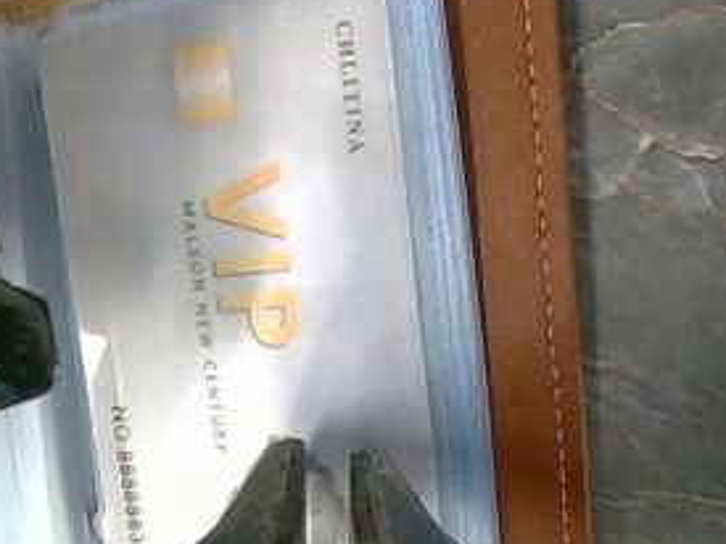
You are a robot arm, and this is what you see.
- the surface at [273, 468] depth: 0.131 m.
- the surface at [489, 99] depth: 0.145 m.
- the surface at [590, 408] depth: 0.148 m.
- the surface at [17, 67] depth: 0.167 m.
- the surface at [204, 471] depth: 0.159 m.
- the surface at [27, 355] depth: 0.123 m.
